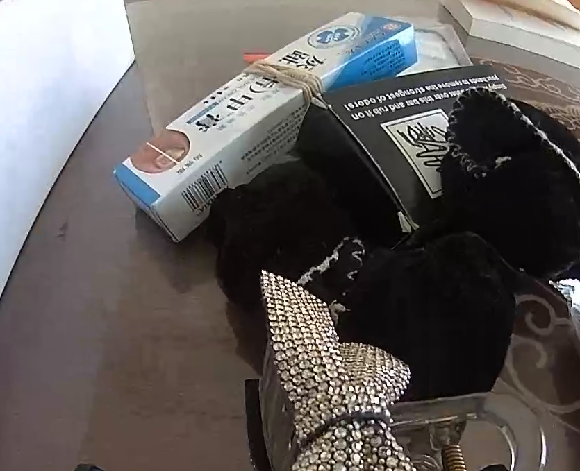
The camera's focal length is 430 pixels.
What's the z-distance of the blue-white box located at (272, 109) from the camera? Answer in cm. 15.4
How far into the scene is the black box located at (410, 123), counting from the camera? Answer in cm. 13.9
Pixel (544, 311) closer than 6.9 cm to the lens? no
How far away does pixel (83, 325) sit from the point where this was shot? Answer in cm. 13.5
